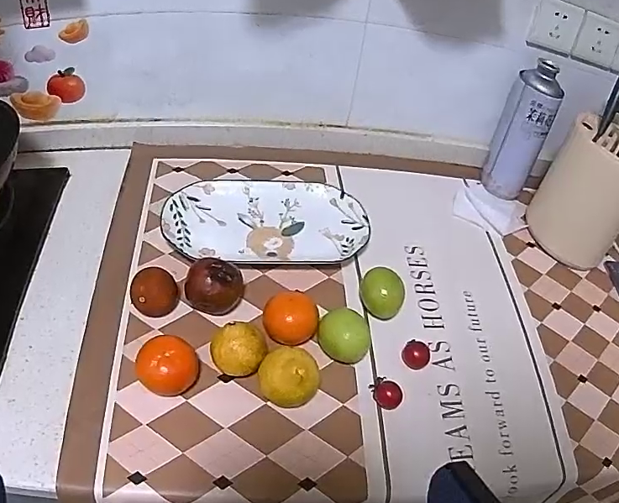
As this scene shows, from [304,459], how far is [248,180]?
0.435m

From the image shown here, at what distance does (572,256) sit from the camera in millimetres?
744

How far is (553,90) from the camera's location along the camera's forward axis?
0.706m

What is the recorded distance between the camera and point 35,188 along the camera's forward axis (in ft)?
2.303

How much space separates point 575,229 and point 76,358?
0.713 metres

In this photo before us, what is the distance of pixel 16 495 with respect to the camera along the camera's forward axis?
0.420 meters

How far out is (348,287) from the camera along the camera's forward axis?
25.76 inches

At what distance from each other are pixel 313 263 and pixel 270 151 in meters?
0.260

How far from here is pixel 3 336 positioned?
520mm

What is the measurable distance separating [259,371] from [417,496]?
21.1 cm

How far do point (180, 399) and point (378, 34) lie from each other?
57.3cm

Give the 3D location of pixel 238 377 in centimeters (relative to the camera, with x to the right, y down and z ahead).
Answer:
(-7.5, 13.5, 53.9)

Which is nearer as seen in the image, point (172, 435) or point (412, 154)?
point (172, 435)

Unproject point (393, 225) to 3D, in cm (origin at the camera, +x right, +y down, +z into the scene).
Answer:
(12.3, -3.9, 75.0)

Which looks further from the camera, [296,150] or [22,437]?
[296,150]

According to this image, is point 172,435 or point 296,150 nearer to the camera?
point 172,435

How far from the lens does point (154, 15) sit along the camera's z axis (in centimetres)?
65.7

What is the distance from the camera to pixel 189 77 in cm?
73.9

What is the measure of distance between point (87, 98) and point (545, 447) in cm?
80.8

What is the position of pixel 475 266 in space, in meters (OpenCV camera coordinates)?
(0.241, 0.017, 0.719)

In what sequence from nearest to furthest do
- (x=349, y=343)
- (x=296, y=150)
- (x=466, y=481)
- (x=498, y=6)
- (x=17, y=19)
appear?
(x=466, y=481) < (x=349, y=343) < (x=17, y=19) < (x=498, y=6) < (x=296, y=150)

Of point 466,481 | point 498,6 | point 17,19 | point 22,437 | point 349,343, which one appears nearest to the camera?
point 466,481

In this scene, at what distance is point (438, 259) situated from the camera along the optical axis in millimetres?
716
